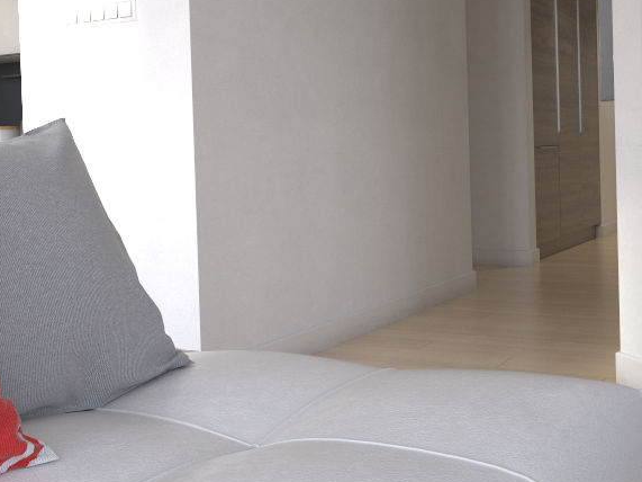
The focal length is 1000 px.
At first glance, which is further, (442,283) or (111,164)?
(442,283)

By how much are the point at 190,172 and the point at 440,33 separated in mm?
2260

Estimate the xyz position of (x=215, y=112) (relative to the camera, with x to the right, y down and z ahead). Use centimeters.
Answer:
(-35, -43, 327)

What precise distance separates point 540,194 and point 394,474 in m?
5.68

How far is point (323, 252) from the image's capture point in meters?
3.96

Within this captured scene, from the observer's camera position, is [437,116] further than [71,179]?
Yes

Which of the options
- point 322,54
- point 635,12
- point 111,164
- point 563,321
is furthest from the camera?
point 563,321

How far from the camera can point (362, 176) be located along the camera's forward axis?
4260 mm

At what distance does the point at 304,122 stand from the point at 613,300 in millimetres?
2040

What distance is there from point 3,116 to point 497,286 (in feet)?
11.8

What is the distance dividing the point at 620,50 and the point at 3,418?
101 inches

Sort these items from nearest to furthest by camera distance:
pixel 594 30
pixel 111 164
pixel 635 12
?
pixel 635 12 < pixel 111 164 < pixel 594 30

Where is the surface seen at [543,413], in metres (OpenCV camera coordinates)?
(0.29, 0.23, 1.36)

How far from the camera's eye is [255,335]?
11.6 feet

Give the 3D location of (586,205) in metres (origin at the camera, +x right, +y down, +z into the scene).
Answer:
(2.00, -0.27, 7.68)

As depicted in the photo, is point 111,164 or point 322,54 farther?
point 322,54

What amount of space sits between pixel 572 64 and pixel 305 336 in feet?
14.2

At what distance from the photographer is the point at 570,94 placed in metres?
7.27

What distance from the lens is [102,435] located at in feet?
4.15

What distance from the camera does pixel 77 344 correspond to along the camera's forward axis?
139 cm

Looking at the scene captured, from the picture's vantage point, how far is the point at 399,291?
4.62 m

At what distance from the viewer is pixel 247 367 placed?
63.4 inches

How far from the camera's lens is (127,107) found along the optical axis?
10.8 feet
